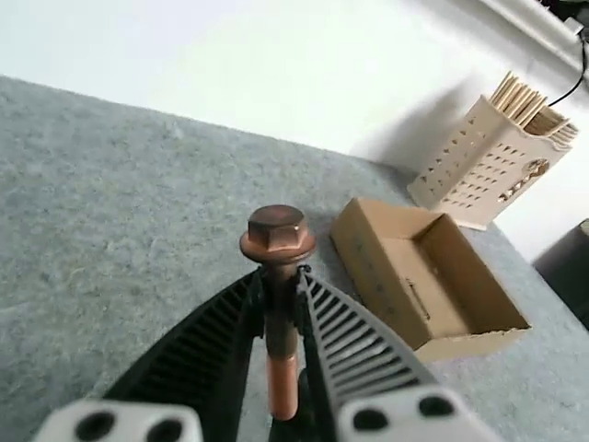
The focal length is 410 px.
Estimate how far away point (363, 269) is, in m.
0.38
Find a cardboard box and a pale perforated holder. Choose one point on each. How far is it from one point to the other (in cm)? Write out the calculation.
Cardboard box: pixel (418, 273), depth ≈ 46.1 cm
Pale perforated holder: pixel (490, 160), depth ≈ 53.8 cm
Difference across the image ≈ 17.9 cm
Depth difference = 53.8 − 46.1 = 7.7 cm
Straight-line distance = √(difference across the image² + depth difference²) = √(17.9² + 7.7²) = 19.5 cm
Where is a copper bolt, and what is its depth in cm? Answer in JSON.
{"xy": [277, 241], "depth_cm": 11.1}
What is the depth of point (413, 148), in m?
0.64
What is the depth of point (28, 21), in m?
0.34
